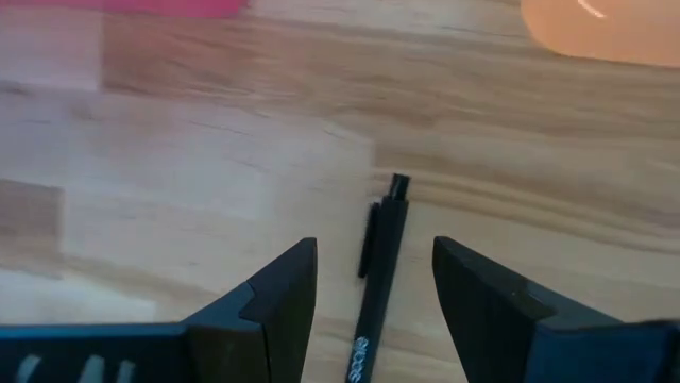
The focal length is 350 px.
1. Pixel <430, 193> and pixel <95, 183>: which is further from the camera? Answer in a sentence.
Of pixel <430, 193> and pixel <95, 183>, the one farther from the camera is pixel <95, 183>.
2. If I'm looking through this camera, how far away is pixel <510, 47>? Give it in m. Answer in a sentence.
Pixel <510, 47> sits 0.120 meters from the camera.
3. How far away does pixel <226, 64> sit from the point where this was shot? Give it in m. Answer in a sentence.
The distance from the camera to pixel <226, 64> comes out to 0.135 meters.
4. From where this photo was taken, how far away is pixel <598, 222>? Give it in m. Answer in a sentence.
The estimated depth of pixel <598, 222> from the camera is 0.123 meters.
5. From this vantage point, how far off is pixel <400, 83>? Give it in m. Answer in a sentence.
By my estimate, pixel <400, 83> is 0.127 meters from the camera.
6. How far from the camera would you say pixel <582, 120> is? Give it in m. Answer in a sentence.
The picture puts pixel <582, 120> at a depth of 0.119 meters.
